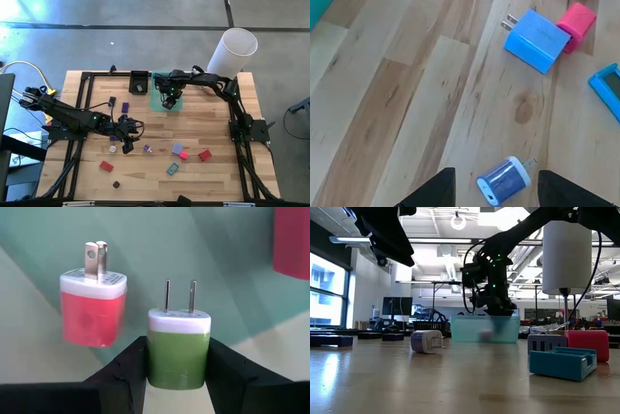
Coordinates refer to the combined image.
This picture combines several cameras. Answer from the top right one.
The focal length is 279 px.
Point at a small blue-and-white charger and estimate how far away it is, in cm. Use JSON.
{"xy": [502, 181], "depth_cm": 22.7}
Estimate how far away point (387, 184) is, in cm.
23.8
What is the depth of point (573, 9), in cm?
30.4
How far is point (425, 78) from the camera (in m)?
0.28
